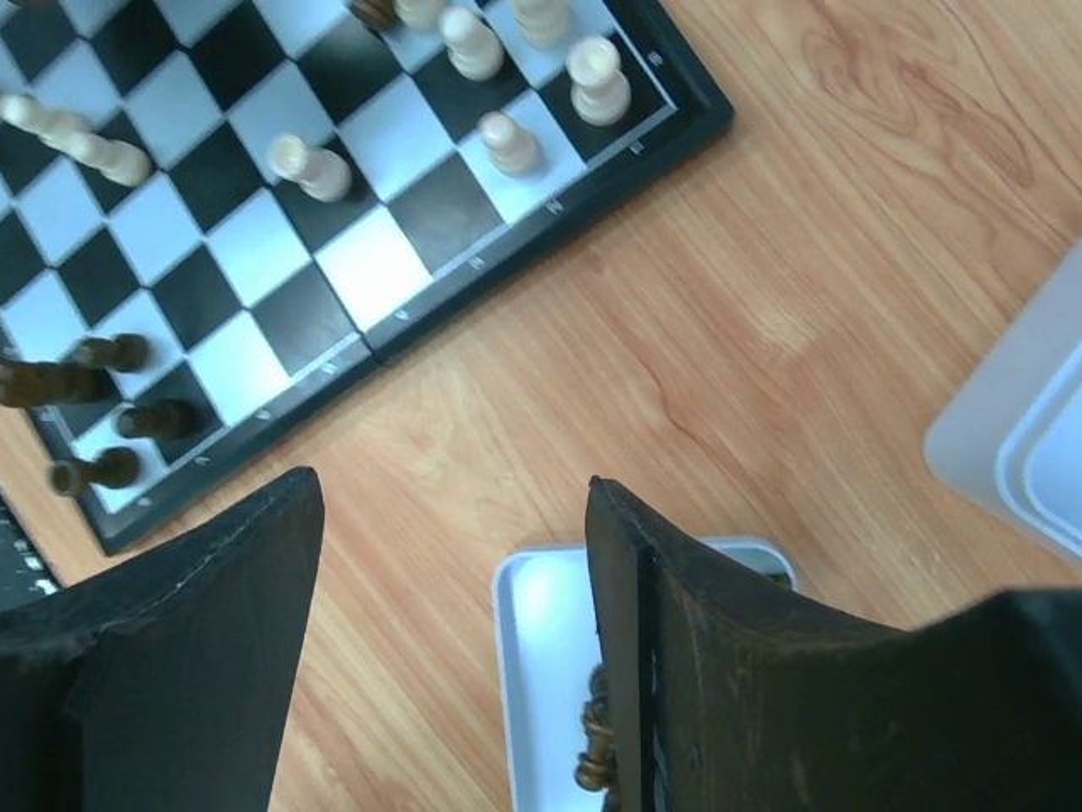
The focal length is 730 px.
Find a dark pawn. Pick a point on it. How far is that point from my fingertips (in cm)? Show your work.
Where the fingertips would meet: pixel (450, 490), depth ≈ 14.9 cm
Dark pawn: pixel (110, 472), depth ≈ 27.2 cm
Forward = object depth − fingertip depth = 27.2 − 14.9 = 12.3 cm
Right of the fingertips ≈ -13.3 cm
Down from the fingertips ≈ 0.9 cm
Distance = √(forward² + right² + down²) = √(12.3² + (-13.3)² + 0.9²) = 18.1 cm
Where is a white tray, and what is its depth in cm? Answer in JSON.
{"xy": [548, 652], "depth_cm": 26.3}
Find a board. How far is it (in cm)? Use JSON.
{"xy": [279, 288], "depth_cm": 26.4}
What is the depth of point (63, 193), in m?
0.284
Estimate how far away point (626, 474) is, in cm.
25.4
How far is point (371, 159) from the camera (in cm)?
25.3
